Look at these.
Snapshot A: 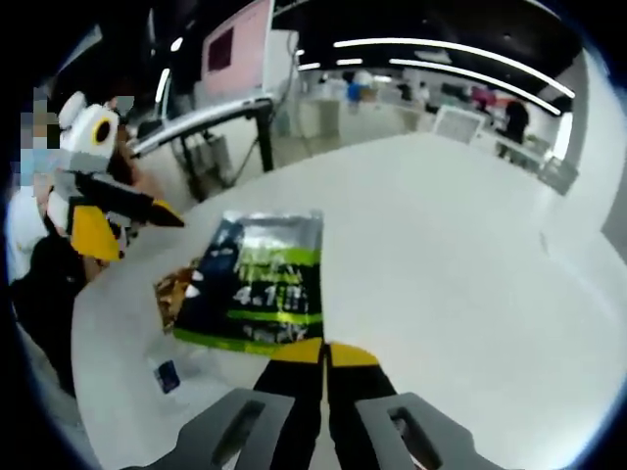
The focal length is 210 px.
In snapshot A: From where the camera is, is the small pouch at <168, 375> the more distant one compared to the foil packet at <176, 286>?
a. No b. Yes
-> a.
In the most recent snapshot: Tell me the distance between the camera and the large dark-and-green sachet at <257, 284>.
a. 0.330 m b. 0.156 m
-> b.
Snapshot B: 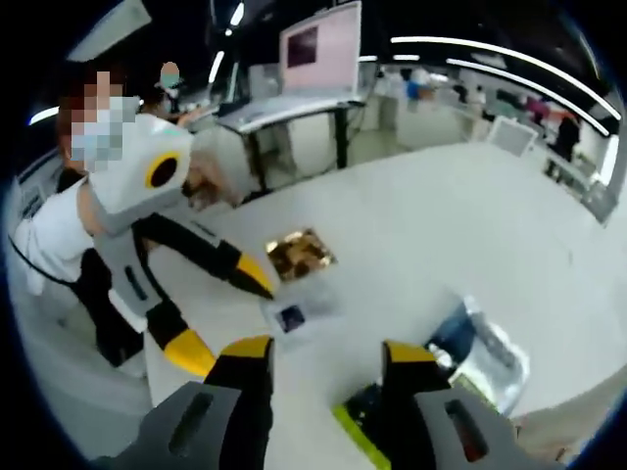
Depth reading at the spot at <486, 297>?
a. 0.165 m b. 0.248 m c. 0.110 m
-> a.
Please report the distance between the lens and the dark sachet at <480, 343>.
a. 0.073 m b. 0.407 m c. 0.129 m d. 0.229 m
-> c.
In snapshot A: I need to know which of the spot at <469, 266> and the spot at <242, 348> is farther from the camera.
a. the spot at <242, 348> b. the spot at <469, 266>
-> b.
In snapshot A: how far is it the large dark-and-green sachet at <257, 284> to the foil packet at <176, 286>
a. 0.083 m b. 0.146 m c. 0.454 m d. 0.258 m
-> a.
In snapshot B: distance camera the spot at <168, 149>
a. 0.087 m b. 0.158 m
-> a.
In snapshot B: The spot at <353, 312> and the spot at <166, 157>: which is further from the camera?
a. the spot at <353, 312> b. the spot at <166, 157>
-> a.
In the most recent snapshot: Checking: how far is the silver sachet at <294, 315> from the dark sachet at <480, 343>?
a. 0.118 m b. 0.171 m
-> b.
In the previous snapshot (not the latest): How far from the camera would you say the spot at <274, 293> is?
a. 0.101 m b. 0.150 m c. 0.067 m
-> b.
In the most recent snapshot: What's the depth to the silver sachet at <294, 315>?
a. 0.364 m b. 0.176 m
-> b.
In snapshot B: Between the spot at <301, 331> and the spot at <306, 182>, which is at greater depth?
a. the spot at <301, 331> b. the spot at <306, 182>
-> b.
